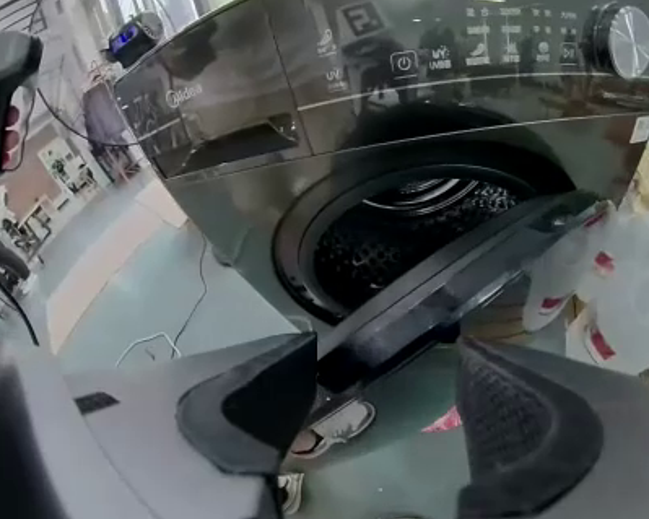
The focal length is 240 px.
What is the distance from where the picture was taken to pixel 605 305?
0.377m

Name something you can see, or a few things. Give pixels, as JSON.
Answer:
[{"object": "drum", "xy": [407, 215]}]

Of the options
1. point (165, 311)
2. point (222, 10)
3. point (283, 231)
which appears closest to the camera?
point (222, 10)

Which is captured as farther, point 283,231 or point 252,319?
point 252,319

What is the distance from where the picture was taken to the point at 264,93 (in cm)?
17.5

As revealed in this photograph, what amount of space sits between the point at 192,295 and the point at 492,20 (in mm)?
1467

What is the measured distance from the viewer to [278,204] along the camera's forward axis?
27.4cm

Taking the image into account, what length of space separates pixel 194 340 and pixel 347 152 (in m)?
1.188

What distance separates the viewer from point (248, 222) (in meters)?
0.309

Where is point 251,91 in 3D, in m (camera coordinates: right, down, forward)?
(-0.067, -0.134, 0.176)

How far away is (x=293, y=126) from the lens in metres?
0.193

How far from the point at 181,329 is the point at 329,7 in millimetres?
1361

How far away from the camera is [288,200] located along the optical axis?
0.267 m

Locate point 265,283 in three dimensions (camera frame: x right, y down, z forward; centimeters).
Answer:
(-9.9, 4.2, 42.9)

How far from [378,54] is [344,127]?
0.065 meters

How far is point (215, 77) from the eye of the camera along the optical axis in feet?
0.560

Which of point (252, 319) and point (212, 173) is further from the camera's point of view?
point (252, 319)

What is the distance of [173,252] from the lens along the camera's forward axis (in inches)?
61.87
